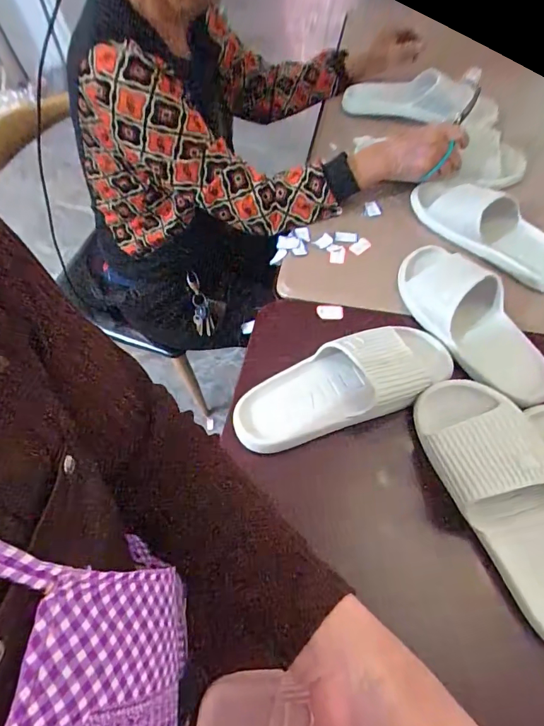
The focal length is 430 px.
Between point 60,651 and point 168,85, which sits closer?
point 60,651

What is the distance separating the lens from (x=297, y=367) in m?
0.563

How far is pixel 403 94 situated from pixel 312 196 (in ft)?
1.067

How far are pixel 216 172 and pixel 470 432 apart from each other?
20.42 inches

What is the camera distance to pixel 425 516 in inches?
19.24

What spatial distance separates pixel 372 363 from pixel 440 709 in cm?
37.0

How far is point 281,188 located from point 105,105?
0.274 meters

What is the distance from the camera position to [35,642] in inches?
6.13

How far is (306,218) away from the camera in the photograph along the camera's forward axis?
70.7cm

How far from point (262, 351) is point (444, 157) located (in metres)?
0.413

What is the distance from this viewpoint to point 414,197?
69.3 centimetres

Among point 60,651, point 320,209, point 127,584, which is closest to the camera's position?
point 60,651

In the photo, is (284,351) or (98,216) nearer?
(284,351)

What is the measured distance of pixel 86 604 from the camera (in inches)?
6.98

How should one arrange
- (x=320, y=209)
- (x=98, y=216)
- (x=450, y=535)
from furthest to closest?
1. (x=98, y=216)
2. (x=320, y=209)
3. (x=450, y=535)

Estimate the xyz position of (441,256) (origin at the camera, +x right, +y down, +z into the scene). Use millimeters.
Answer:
(240, -151, 612)

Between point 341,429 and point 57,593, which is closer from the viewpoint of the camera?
point 57,593

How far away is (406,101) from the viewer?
81.0 centimetres

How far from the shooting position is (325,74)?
2.985 feet

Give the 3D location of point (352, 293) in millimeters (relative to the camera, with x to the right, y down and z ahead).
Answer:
(125, -108, 672)

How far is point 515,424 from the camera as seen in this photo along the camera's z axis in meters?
0.469

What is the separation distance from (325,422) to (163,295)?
533 mm

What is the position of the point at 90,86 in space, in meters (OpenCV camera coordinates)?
(-0.251, -0.382, 0.597)
